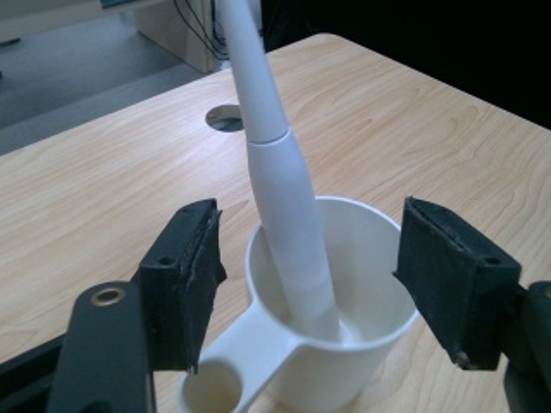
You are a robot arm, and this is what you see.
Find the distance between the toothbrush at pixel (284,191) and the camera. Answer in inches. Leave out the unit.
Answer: 5.3
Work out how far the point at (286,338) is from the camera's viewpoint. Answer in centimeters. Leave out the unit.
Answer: 13.2
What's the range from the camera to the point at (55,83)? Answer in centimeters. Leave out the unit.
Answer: 149.2
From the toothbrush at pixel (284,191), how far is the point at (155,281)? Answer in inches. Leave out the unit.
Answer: 2.9
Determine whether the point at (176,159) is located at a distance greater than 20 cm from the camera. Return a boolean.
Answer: True
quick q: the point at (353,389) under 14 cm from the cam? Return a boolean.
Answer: False
